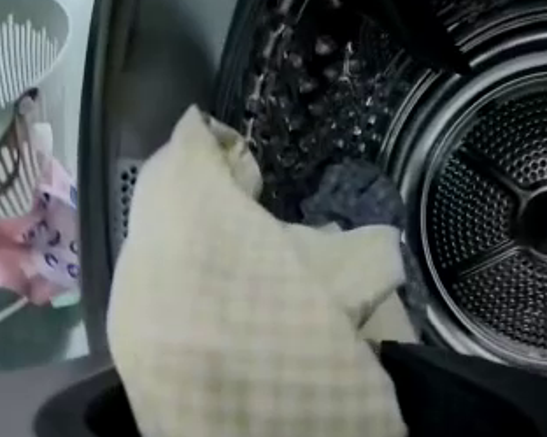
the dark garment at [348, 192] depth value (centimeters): 35.8
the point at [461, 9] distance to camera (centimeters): 25.7
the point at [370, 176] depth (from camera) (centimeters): 36.2
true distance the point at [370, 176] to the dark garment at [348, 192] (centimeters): 4.3
